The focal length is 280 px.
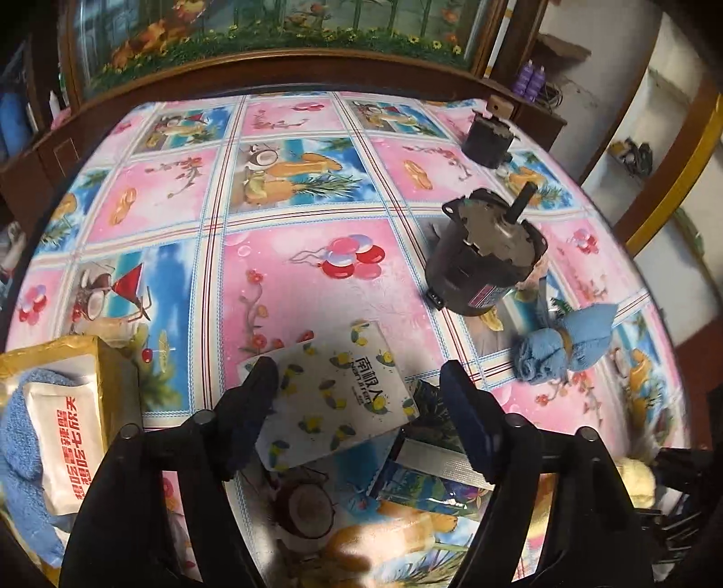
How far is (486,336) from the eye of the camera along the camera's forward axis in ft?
0.567

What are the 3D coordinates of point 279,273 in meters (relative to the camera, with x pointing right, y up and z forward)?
(-0.051, 0.014, 0.174)

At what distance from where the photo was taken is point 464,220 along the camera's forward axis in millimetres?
144

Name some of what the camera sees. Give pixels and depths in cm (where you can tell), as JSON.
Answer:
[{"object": "yellow box", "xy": [109, 376]}, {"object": "band", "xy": [567, 348]}, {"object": "dark motor", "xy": [488, 263], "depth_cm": 13.6}, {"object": "printed packet", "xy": [429, 480], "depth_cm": 11.2}]

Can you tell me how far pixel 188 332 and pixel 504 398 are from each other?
0.198m

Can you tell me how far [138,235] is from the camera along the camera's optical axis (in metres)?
0.173

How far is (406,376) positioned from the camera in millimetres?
151

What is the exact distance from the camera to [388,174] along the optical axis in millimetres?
253

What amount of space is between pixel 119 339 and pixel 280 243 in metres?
0.133

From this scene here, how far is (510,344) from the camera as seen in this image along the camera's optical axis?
6.77 inches

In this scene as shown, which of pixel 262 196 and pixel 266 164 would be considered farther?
pixel 266 164

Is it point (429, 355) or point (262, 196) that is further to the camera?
point (262, 196)

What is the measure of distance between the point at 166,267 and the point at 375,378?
0.522ft

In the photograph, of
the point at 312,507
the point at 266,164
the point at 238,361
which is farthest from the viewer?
the point at 266,164

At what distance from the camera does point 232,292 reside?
16.2 cm

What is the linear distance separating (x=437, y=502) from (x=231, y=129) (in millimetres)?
402

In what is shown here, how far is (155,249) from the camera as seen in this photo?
169mm

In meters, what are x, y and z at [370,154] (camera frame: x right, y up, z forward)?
(0.013, 0.152, 0.272)
